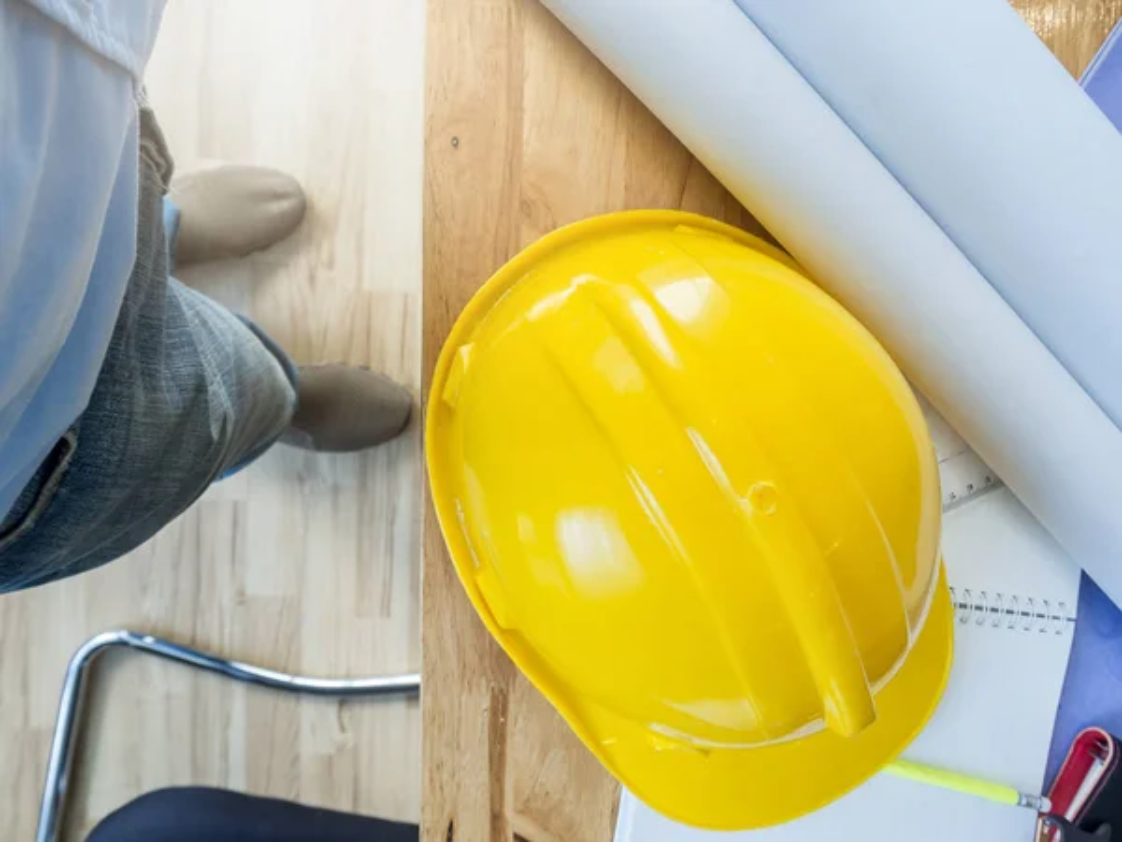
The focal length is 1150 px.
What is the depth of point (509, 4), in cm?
91.2
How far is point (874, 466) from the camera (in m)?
0.77
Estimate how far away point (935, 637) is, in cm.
92.5
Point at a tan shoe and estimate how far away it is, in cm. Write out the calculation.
Location: (234, 210)
Edge pixels: (180, 221), (303, 197)
Size in the image = √((303 - 180)² + (221 - 197)²) = 125 px
Physical size ≈ 15.0 cm
Distance from the camera = focal length · physical size / size in the image = 1150 · 15.0 / 125 = 138.0 cm
